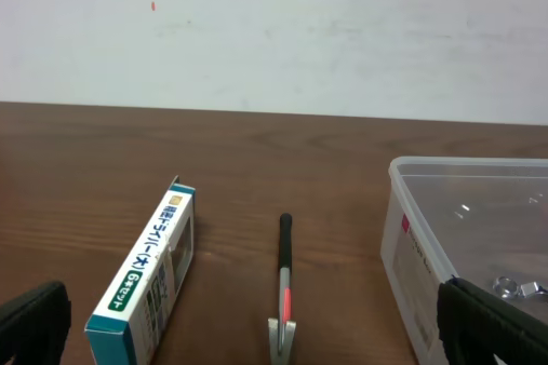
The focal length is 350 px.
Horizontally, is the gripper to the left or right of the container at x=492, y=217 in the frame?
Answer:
left
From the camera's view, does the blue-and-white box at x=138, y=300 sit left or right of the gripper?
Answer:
left
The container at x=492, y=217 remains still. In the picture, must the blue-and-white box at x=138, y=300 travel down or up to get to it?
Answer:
up
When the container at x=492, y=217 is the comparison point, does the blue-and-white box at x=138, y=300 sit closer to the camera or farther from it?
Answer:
closer
